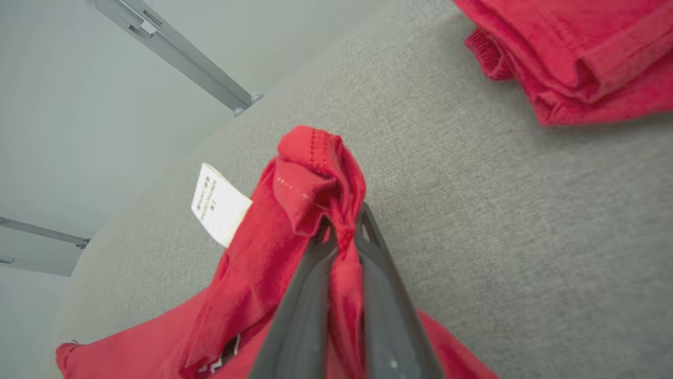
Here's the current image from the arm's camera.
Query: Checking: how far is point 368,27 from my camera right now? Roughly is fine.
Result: Approximately 28 centimetres.
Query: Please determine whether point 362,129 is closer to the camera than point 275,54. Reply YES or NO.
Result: YES
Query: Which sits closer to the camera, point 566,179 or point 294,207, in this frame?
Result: Going with point 294,207.
